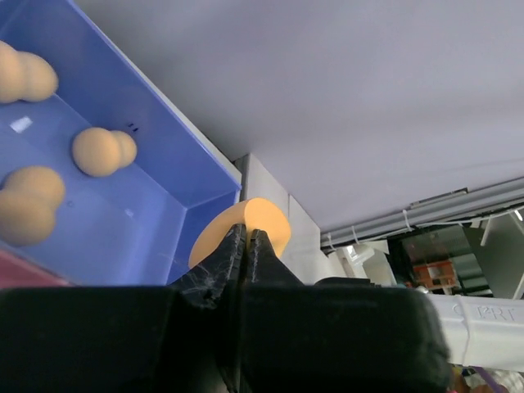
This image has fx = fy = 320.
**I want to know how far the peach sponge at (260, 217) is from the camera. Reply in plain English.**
It's 15.3 cm away.

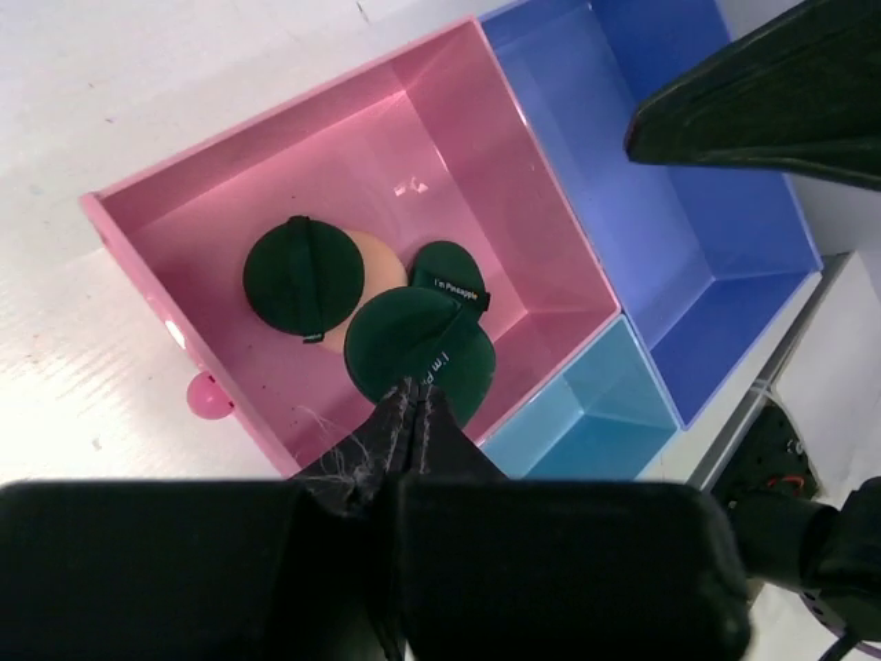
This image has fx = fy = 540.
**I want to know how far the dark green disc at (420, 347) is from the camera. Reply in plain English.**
It's 15.7 cm away.

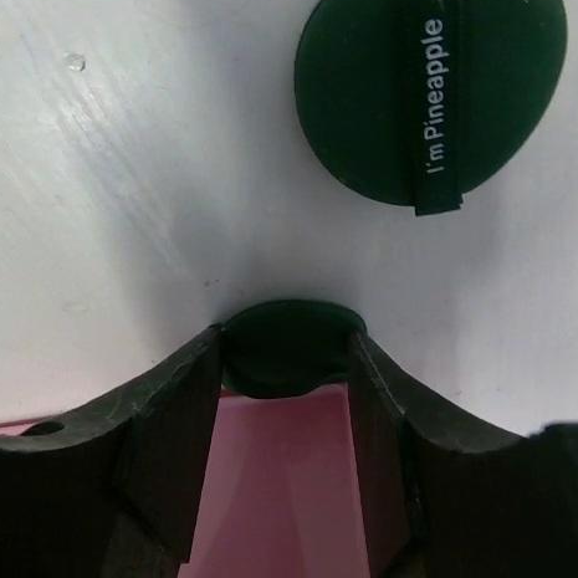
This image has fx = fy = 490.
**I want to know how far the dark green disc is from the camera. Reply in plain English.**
It's 14.3 cm away.

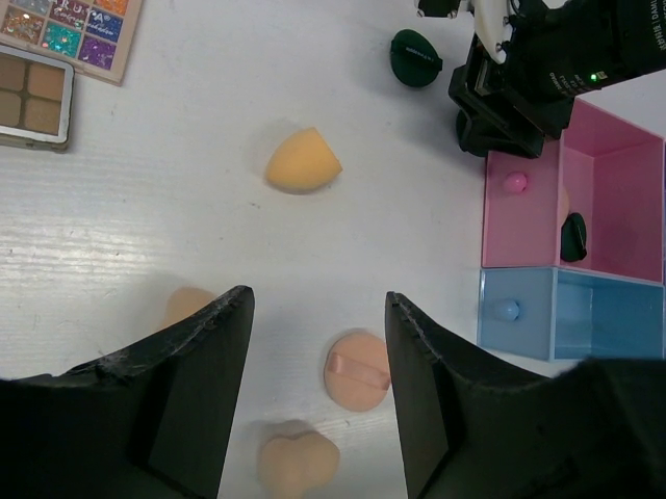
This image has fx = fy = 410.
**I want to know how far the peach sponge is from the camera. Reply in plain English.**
It's 25.9 cm away.

